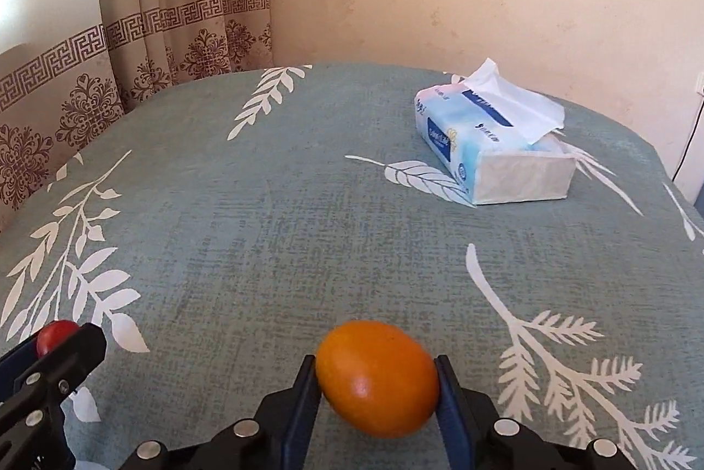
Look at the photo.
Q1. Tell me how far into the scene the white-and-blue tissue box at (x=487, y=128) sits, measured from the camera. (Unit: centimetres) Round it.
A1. 21 centimetres

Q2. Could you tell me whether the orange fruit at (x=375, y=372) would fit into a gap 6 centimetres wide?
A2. yes

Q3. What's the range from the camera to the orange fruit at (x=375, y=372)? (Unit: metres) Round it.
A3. 0.10 metres

